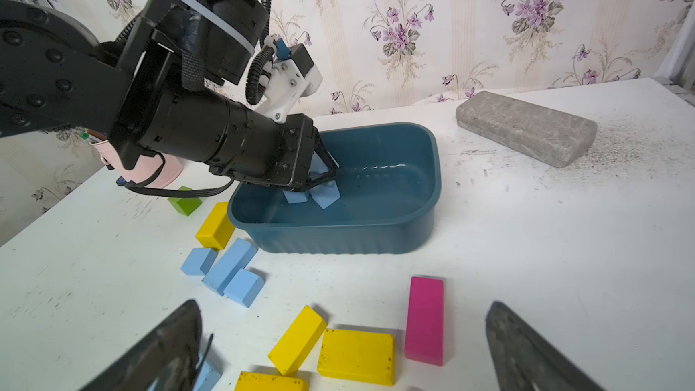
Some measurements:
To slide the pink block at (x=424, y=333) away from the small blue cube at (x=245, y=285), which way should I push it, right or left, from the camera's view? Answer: right
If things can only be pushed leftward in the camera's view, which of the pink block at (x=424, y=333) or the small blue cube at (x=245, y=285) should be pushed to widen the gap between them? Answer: the small blue cube
